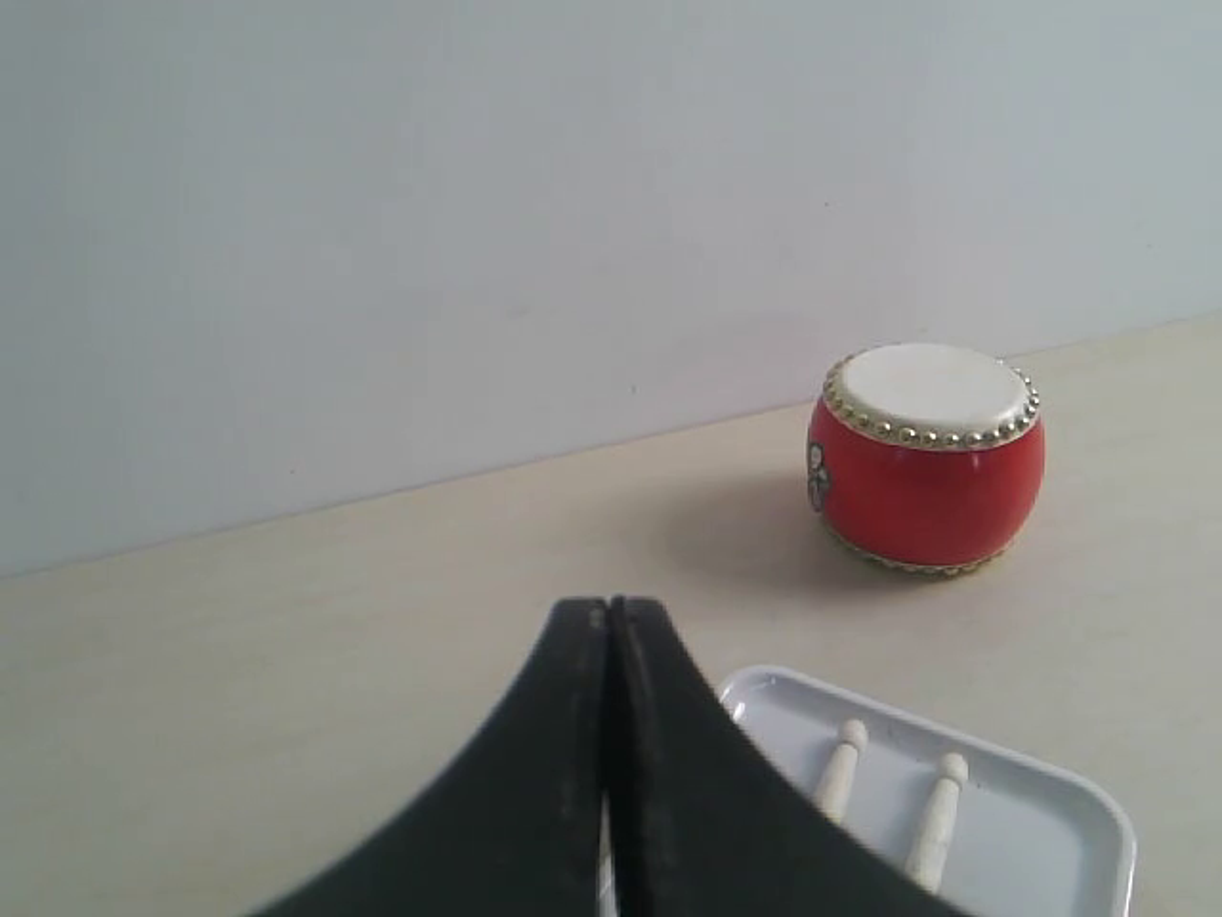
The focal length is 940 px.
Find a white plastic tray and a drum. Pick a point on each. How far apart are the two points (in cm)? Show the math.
White plastic tray: at (1045, 845), depth ≈ 41.5 cm
Drum: at (927, 430), depth ≈ 53.3 cm
Difference in the image plane ≈ 17.9 cm
Depth difference = 53.3 − 41.5 = 11.8 cm
Straight-line distance = √(difference in the image plane² + depth difference²) = √(17.9² + 11.8²) = 21.4 cm
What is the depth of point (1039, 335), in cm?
81.8
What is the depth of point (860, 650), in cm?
52.7
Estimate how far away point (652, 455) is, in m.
0.719
